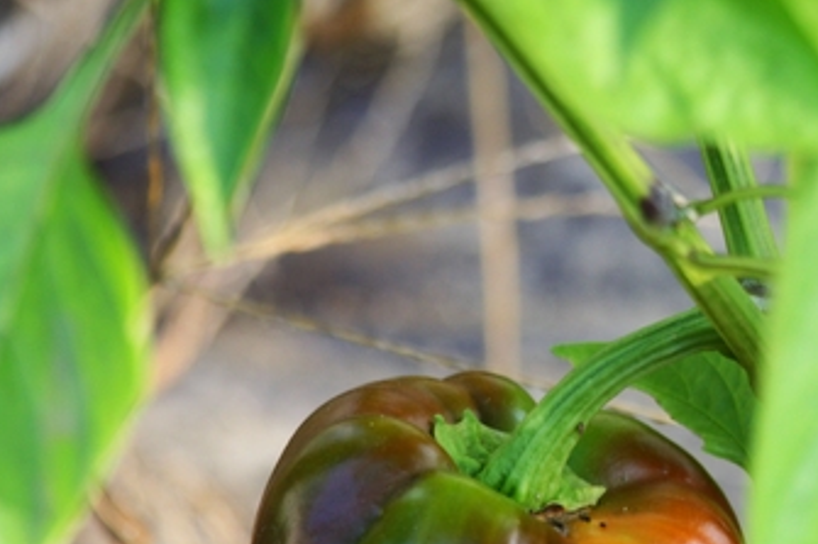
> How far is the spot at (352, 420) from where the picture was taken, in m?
0.352 meters.
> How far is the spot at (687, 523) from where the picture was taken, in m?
0.356 meters.
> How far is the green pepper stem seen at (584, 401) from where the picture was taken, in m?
0.344 meters.
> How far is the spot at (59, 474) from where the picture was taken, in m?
0.265 meters.
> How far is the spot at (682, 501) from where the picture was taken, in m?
0.361 meters.
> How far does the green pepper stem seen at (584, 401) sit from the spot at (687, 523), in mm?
28 millimeters.
